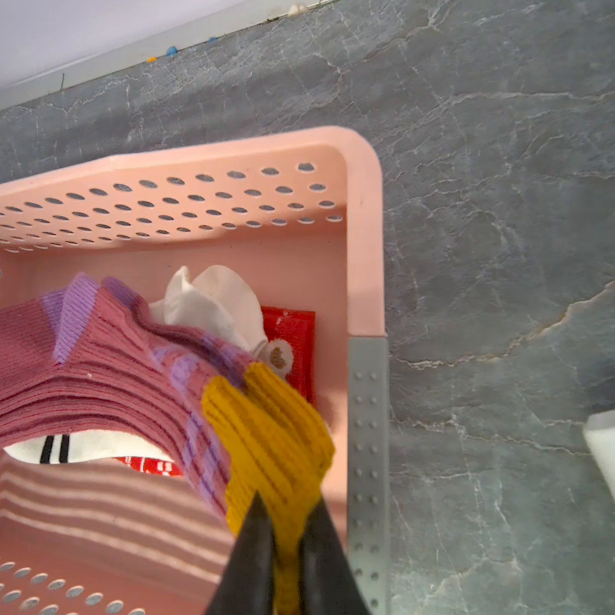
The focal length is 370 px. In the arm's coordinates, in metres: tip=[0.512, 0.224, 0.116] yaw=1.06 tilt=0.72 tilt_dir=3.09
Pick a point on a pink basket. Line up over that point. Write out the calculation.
Pink basket: pixel (16, 550)
Where the gripper would land: (355, 442)
Offset right in the image: about -0.224 m
Offset up in the image: about -0.079 m
Image right, in the arm's axes = (cos(yaw), sin(yaw)) = (cos(1.06), sin(1.06)) = (0.489, 0.872)
Image up, in the arm's axes = (-sin(yaw), cos(yaw)) = (-0.872, 0.489)
Move = offset right * image right + offset up * image up = -0.224 * (0.489, 0.872) + (-0.079) * (-0.872, 0.489) = (-0.041, -0.234) m
New position = tip + move = (0.512, 0.224) + (-0.041, -0.234) = (0.471, -0.010) m
Distance to move = sqrt((-0.041)^2 + (-0.234)^2) = 0.238 m
Lined up before moving (within 0.02 m)? 0.238 >= 0.02, so no
